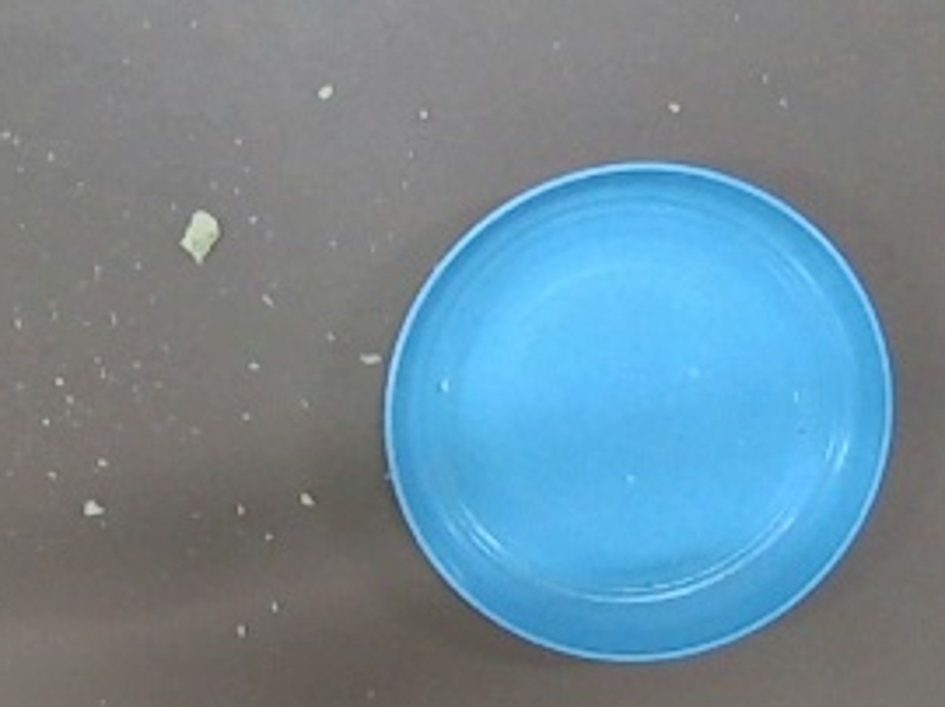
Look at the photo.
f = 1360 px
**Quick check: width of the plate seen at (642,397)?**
Approx. 7.8 inches

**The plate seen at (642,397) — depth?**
Approx. 21.5 inches

